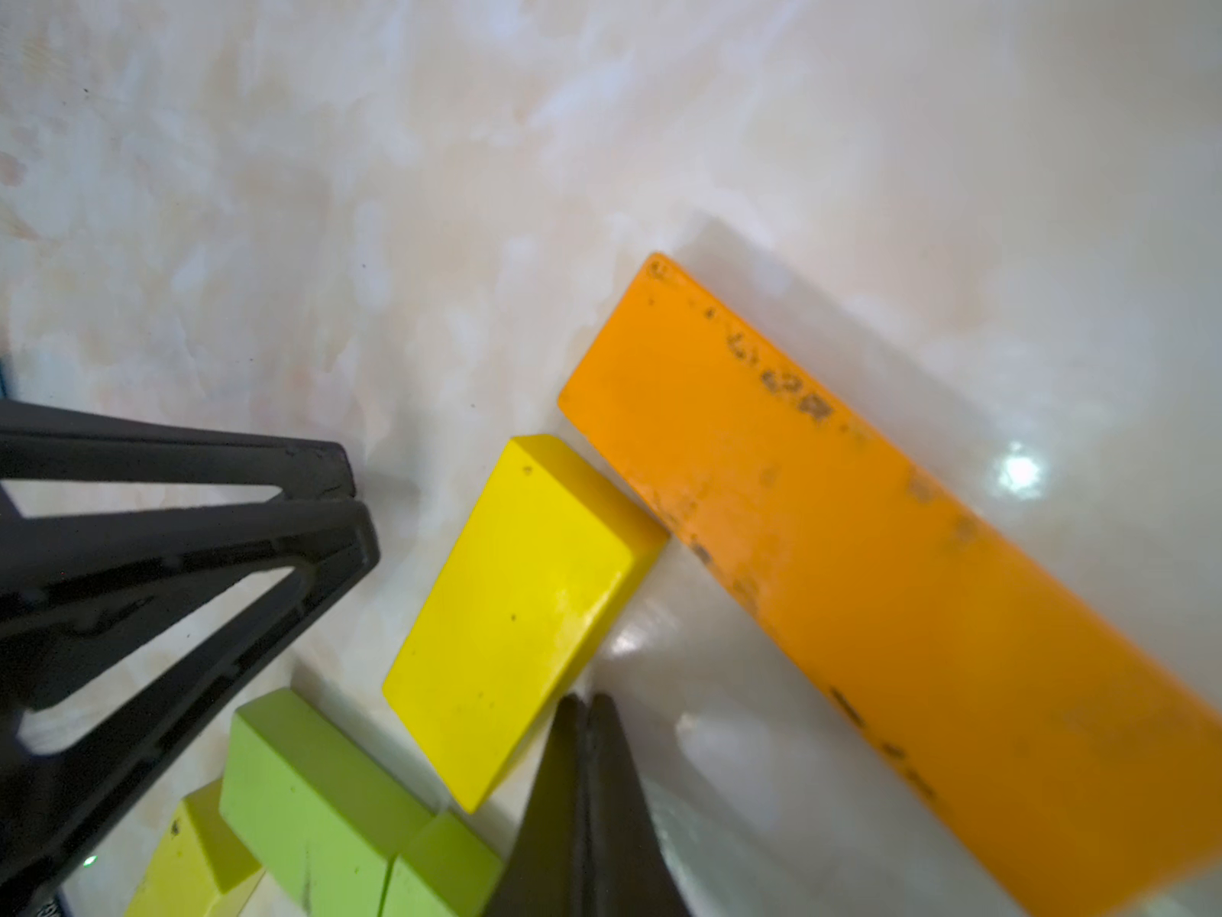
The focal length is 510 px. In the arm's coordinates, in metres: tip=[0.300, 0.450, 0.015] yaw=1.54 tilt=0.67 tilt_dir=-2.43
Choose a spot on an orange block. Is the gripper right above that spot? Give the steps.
Orange block: pixel (1081, 772)
Going straight down, the gripper lands at: (605, 730)
Error right in the picture ≈ 0.063 m
Error up in the picture ≈ 0.019 m (as if seen from straight overhead; perspective puts the point's pixel below the landing spot)
Picture right, in the arm's axes = (cos(yaw), sin(yaw)) = (cos(1.54), sin(1.54)) = (0.031, 1.000)
Picture up, in the arm's axes = (-sin(yaw), cos(yaw)) = (-1.000, 0.031)
Move = error right · picture right + error up · picture up = 0.063 · (0.031, 1.000) + 0.019 · (-1.000, 0.031) = (-0.017, 0.064) m
Target = tip + move = (0.300, 0.450) + (-0.017, 0.064) = (0.283, 0.514) m
Length of the move = √((-0.017)² + 0.064²) = 0.066 m
Lined up (within 0.02 m)? 0.066 ≥ 0.02, so no
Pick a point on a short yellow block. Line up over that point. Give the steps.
Short yellow block: pixel (557, 545)
Going straight down, the gripper lands at: (605, 730)
Error right in the picture ≈ -0.001 m
Error up in the picture ≈ 0.035 m
Picture right, in the arm's axes = (cos(yaw), sin(yaw)) = (cos(1.54), sin(1.54)) = (0.031, 1.000)
Picture up, in the arm's axes = (-sin(yaw), cos(yaw)) = (-1.000, 0.031)
Move = error right · picture right + error up · picture up = -0.001 · (0.031, 1.000) + 0.035 · (-1.000, 0.031) = (-0.035, 0.000) m
Target = tip + move = (0.300, 0.450) + (-0.035, 0.000) = (0.265, 0.450) m
Length of the move = √((-0.035)² + 0.000²) = 0.035 m
Lined up before the move (within 0.02 m)? 0.035 ≥ 0.02, so no
